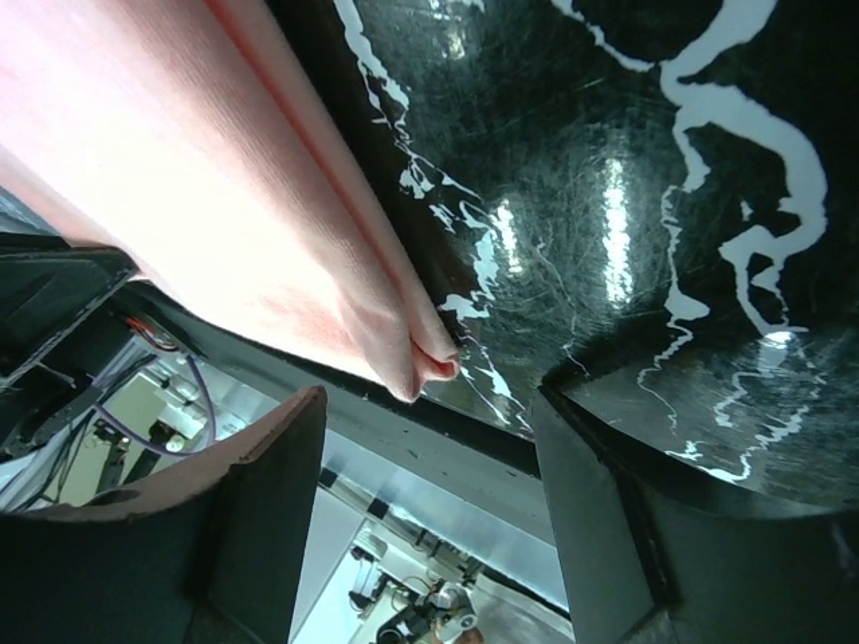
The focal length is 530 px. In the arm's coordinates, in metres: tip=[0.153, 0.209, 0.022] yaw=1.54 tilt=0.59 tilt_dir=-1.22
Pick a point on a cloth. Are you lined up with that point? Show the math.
Cloth: at (168, 133)
Going straight down, the gripper lands at: (440, 378)
Gap right in the image ≈ -0.057 m
Gap up in the image ≈ 0.069 m
Image right, in the arm's axes = (cos(yaw), sin(yaw)) = (cos(1.54), sin(1.54)) = (0.031, 1.000)
Image up, in the arm's axes = (-sin(yaw), cos(yaw)) = (-1.000, 0.031)
Move = gap right * image right + gap up * image up = -0.057 * (0.031, 1.000) + 0.069 * (-1.000, 0.031) = (-0.071, -0.055) m
Goal = tip + move = (0.153, 0.209) + (-0.071, -0.055) = (0.082, 0.154) m
Distance to move = sqrt((-0.071)^2 + (-0.055)^2) = 0.090 m
Lined up (within 0.02 m)? 0.090 >= 0.02, so no
